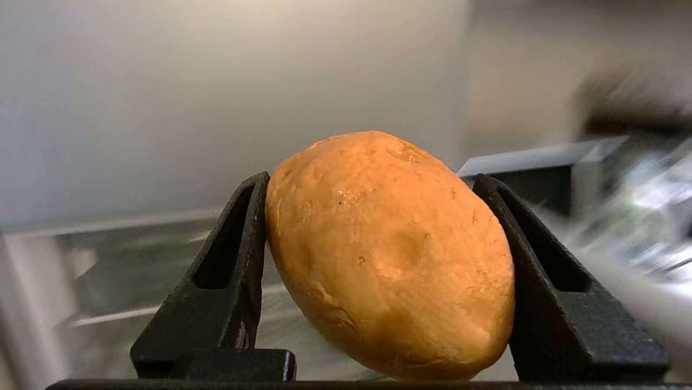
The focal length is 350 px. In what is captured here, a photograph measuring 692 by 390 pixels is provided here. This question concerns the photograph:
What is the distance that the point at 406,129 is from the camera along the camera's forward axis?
477 millimetres

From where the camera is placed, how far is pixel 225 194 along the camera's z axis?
0.415 meters

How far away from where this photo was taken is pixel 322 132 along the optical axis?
17.26 inches

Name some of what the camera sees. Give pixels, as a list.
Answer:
- tan-brown potato [390,254]
